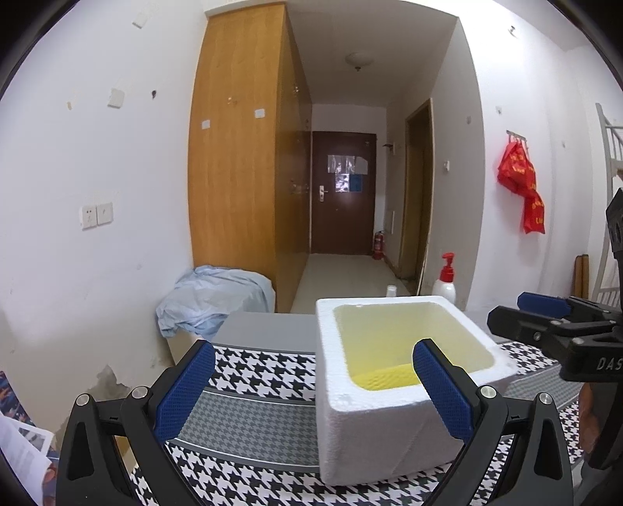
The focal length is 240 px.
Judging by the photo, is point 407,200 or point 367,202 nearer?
point 407,200

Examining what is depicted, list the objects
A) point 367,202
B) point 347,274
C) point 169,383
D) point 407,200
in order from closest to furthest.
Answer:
1. point 169,383
2. point 407,200
3. point 347,274
4. point 367,202

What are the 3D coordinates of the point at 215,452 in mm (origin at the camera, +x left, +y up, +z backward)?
(123, -229, -218)

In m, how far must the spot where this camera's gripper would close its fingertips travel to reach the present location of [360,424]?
0.08

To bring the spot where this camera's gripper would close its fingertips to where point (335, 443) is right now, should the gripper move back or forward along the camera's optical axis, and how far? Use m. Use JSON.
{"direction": "forward", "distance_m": 0.021}

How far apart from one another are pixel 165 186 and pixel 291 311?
1.47 m

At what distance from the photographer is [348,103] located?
3.17 metres

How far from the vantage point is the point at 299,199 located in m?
2.42

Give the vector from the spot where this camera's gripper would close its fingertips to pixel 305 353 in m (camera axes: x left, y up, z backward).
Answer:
(0.016, -0.122, -0.306)

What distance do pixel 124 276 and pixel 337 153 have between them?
346.2cm

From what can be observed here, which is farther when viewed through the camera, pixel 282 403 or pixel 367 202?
pixel 367 202

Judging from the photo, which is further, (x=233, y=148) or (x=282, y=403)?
(x=233, y=148)

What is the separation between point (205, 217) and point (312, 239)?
262.8 centimetres

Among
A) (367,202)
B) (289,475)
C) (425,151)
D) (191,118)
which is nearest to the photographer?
(289,475)

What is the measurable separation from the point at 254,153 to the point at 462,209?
1410 millimetres

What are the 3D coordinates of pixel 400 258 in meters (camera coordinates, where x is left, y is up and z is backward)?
(-1.069, 0.149, -2.815)

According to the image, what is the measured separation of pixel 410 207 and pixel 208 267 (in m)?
2.26

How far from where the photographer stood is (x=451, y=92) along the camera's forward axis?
1219mm

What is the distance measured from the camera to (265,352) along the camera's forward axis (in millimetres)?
435

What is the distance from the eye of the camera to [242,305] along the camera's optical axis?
1150 millimetres

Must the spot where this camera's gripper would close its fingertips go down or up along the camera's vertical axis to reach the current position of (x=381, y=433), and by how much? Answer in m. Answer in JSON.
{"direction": "down", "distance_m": 0.087}

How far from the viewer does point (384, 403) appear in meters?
0.14

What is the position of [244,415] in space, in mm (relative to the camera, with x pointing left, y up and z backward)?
(98, -206, -287)

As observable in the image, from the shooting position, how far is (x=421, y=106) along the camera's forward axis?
1.78 metres

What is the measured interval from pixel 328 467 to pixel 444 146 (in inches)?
82.95

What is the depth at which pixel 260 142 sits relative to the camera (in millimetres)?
1222

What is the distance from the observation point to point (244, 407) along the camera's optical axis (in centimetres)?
30.2
